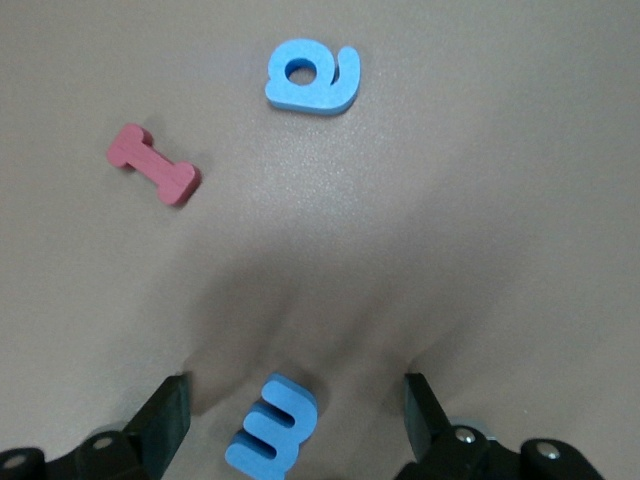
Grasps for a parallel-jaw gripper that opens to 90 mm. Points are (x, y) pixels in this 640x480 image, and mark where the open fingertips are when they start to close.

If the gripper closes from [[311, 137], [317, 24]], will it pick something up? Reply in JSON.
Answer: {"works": true}

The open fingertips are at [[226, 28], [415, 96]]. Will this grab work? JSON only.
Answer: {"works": true}

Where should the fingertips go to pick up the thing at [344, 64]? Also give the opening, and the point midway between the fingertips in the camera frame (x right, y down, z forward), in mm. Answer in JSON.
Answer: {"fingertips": [[309, 144], [319, 17]], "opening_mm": 46, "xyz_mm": [-3, -58, 140]}

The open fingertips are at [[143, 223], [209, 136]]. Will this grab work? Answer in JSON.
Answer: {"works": true}

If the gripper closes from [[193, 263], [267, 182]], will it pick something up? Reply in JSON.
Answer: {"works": false, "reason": "misses"}

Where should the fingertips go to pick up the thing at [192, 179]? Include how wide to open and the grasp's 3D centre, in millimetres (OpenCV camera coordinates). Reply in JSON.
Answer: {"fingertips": [[113, 78], [200, 256]], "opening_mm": 74, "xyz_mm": [-61, -28, 142]}

